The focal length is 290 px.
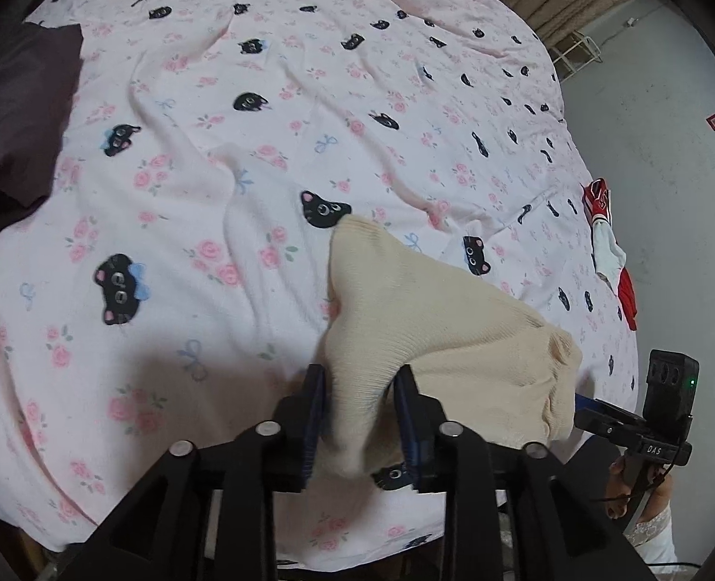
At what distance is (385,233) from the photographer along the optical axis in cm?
17.0

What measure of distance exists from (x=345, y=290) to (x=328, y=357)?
1.41 inches

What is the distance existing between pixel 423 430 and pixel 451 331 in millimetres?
79

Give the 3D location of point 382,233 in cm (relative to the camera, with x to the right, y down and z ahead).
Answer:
(1.5, -3.4, 16.9)

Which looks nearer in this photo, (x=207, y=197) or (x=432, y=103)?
(x=207, y=197)

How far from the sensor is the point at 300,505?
4.45 inches

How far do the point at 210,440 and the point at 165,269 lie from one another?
8.1 cm

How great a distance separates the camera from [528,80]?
52.0 centimetres

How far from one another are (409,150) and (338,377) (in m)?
0.21

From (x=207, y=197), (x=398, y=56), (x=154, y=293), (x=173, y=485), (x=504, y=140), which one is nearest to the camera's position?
(x=173, y=485)

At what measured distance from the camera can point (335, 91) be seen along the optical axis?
23.2 centimetres

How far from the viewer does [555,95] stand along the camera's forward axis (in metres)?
0.56

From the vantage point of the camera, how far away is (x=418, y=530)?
0.434 feet

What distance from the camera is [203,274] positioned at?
12.1 centimetres

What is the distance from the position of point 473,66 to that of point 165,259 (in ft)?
2.02

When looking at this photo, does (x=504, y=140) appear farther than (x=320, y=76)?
Yes

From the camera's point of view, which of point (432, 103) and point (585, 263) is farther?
point (585, 263)

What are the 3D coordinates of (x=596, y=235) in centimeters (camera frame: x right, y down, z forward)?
(47.3, -11.5, 42.6)

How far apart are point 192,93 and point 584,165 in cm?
89.8

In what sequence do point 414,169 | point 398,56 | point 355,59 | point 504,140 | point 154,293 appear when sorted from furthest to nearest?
point 504,140 → point 398,56 → point 355,59 → point 414,169 → point 154,293

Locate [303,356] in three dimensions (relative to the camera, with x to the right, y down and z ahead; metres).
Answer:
(-0.025, 0.031, 0.131)

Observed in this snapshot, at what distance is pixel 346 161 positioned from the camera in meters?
0.20

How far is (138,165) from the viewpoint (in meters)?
0.13
